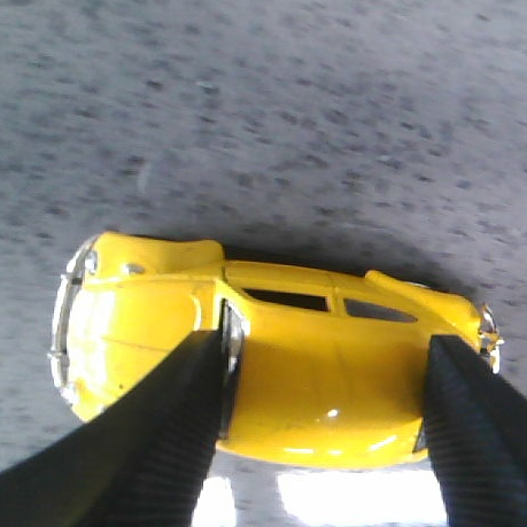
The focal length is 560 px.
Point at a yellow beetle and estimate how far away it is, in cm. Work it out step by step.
Position in the image: (326, 348)
Opposite edges: (254, 457), (289, 267)
Size in pixels = √((289 - 254)² + (457 - 267)²) = 193 px
True size ≈ 3.9 cm
Distance from the camera = focal length × true size / size in pixels = 560 × 3.9 / 193 = 11.3 cm
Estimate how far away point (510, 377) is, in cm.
15.0
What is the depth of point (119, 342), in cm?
11.0
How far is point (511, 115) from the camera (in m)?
0.14
